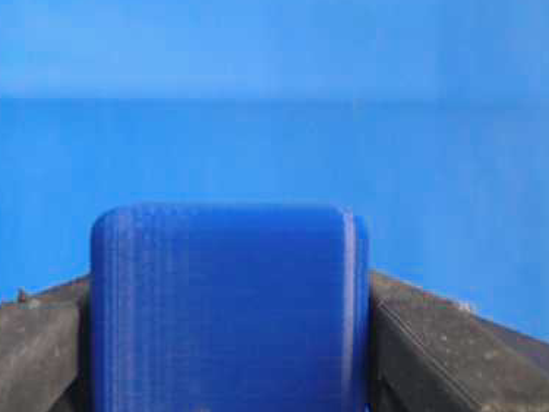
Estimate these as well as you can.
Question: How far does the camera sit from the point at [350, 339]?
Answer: The depth is 137 millimeters.

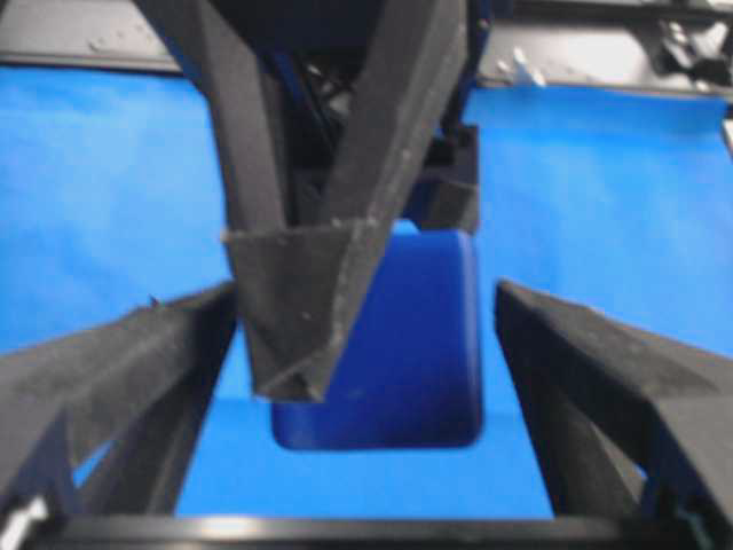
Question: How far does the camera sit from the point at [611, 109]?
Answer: The depth is 626 millimeters.

